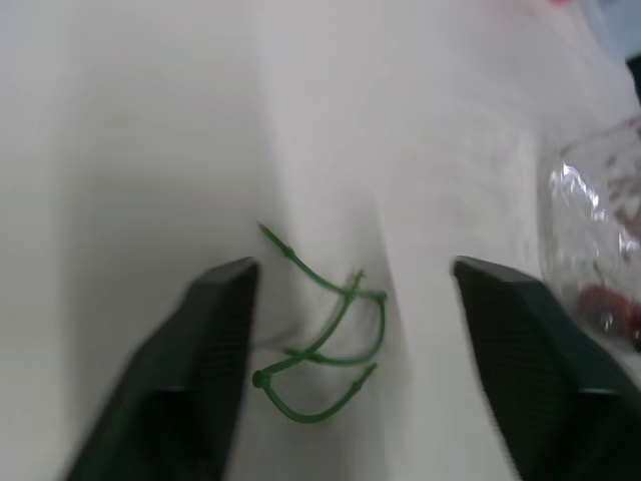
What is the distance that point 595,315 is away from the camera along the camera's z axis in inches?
9.00

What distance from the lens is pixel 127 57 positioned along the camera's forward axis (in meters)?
0.102

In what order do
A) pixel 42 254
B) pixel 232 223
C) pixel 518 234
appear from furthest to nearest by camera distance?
1. pixel 518 234
2. pixel 232 223
3. pixel 42 254

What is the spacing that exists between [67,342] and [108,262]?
1.8 cm

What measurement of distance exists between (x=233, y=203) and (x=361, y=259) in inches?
1.81

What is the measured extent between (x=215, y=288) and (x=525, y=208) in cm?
20.2

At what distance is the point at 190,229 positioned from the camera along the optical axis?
0.099 meters

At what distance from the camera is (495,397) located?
0.259 ft

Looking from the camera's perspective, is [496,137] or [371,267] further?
[496,137]

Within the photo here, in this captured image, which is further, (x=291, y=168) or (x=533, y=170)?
(x=533, y=170)

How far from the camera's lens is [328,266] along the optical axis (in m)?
0.121

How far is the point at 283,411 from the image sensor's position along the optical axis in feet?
0.315

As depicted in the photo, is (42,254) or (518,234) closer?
(42,254)

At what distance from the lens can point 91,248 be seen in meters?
0.085

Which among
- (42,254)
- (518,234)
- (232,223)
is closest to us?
(42,254)

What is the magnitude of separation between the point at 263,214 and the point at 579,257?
22.8 cm

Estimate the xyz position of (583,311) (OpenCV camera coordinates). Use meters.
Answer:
(0.155, 0.043, 0.233)

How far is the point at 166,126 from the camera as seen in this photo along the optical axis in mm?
103

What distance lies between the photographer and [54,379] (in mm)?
75

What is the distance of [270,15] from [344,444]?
14.1cm

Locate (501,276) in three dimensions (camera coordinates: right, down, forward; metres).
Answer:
(0.037, 0.008, 0.082)

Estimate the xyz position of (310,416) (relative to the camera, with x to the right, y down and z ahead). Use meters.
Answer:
(-0.003, 0.047, 0.103)
